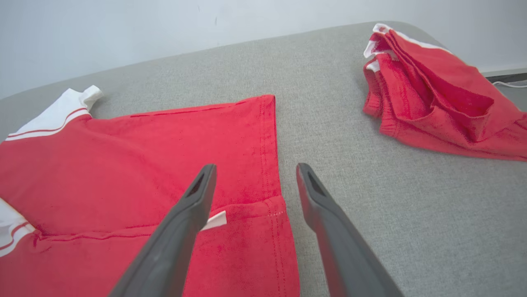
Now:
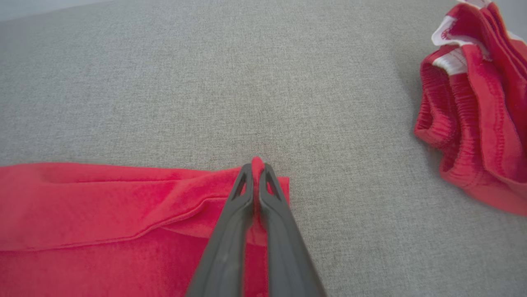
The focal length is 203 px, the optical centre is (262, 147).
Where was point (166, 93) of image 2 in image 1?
[208, 103]
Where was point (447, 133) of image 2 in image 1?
[377, 105]
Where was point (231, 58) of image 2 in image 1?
[246, 82]
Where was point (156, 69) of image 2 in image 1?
[201, 92]
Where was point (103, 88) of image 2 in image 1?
[169, 104]
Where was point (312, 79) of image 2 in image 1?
[297, 88]
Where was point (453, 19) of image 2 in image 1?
[374, 41]
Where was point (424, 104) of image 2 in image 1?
[369, 94]
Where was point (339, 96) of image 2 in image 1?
[315, 96]
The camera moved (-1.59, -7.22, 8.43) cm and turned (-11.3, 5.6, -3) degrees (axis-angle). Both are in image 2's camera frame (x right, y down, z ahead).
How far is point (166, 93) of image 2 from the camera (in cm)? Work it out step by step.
Same point in image 1: (208, 103)
Lens distortion: small
Without the rotation = (208, 103) rotated by (11.3, -5.6, 3) degrees = (185, 53)
Shift in y = 53 - 93 = -40 px
Pixels from centre = 53 - 147 = -94 px
Depth = (focal length * move down - pixels from centre * move ahead) / shift = (203 * (-7.22) - (-94) * 8.43) / (-40) = (-1465.66 - (-792.42)) / (-40) = -673.24 / (-40) = 16.8 cm
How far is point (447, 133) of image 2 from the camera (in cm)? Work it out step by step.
Same point in image 1: (377, 105)
Lens distortion: small
Without the rotation = (377, 105) rotated by (11.3, -5.6, 3) degrees = (361, 70)
Shift in x = 361 - 447 = -86 px
Pixels from centre = 361 - 262 = 99 px
Depth = (focal length * move right - pixels from centre * move ahead) / shift = (203 * (-1.59) - 99 * 8.43) / (-86) = (-322.77 - 834.57) / (-86) = -1157.34 / (-86) = 13.5 cm
